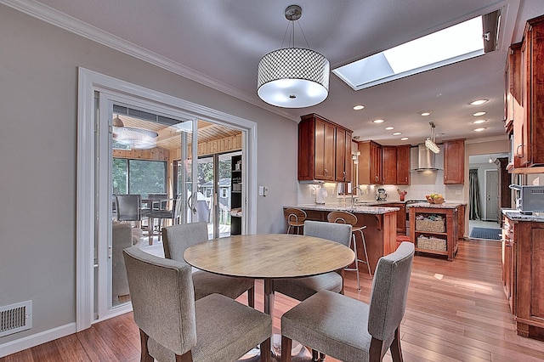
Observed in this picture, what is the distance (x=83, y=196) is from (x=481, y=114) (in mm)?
5333

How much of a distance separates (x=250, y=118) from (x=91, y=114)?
186 cm

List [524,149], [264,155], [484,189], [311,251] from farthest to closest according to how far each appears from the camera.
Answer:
[484,189] > [264,155] > [524,149] > [311,251]

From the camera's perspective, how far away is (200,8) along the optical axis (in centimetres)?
178

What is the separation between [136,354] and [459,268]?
415 cm

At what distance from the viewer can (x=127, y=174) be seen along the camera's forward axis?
7.89ft

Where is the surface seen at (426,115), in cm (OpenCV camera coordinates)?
(249, -105, 421)

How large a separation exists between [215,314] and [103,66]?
212 cm

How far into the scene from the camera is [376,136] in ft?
19.2

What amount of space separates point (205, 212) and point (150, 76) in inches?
77.4

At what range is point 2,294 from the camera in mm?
1710

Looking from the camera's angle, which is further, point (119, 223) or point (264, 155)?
point (264, 155)

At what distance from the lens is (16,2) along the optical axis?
173 centimetres

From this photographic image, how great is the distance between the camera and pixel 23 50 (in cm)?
179

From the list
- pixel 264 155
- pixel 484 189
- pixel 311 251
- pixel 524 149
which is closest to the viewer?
pixel 311 251

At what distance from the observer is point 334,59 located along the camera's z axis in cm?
246

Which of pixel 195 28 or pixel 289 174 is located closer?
pixel 195 28

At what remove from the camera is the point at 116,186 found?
2320mm

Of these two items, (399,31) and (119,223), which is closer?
(399,31)

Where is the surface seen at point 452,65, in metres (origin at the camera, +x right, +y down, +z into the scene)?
(1.75, -1.12, 2.53)

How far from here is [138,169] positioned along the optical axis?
8.17ft

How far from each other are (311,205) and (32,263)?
3686 millimetres

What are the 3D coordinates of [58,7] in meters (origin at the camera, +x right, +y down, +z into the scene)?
(-1.49, -1.21, 1.81)
